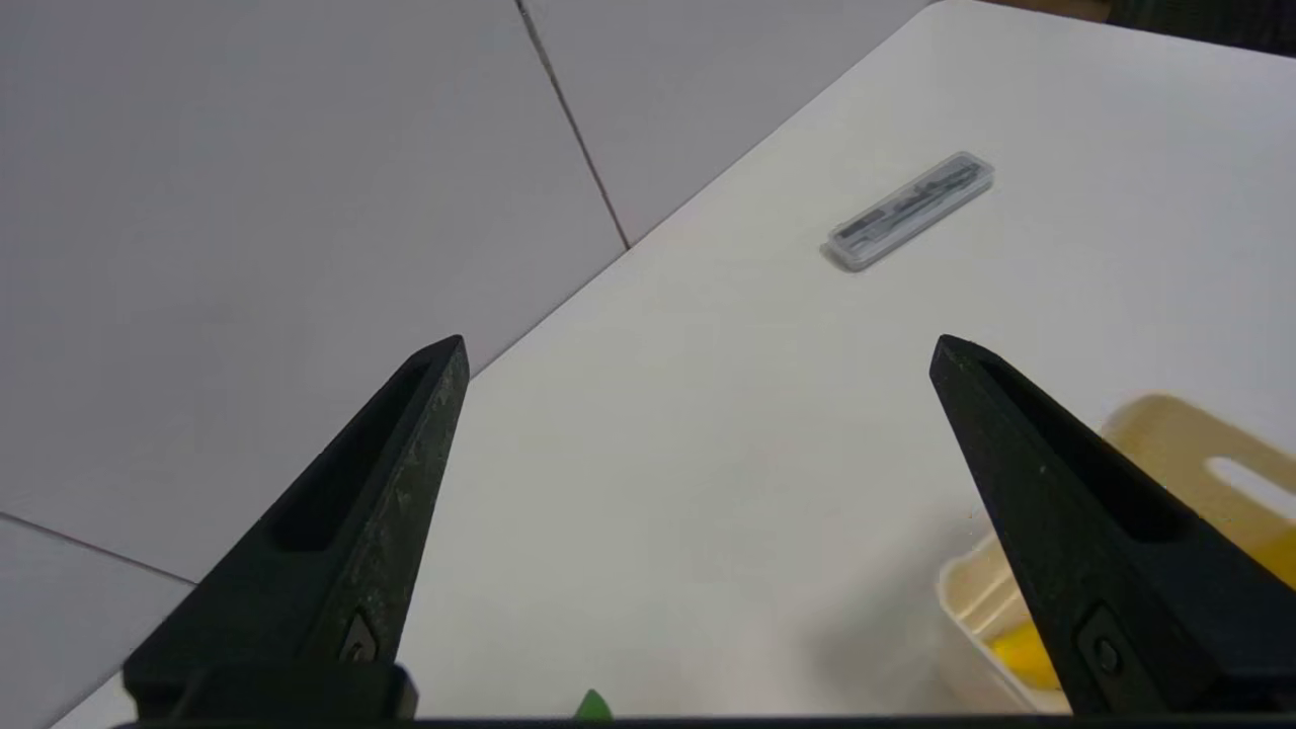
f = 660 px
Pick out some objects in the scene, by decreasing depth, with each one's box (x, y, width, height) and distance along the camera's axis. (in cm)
1. clear plastic case: [827, 152, 167, 119], 46.4 cm
2. beige plastic basket: [937, 395, 359, 319], 23.0 cm

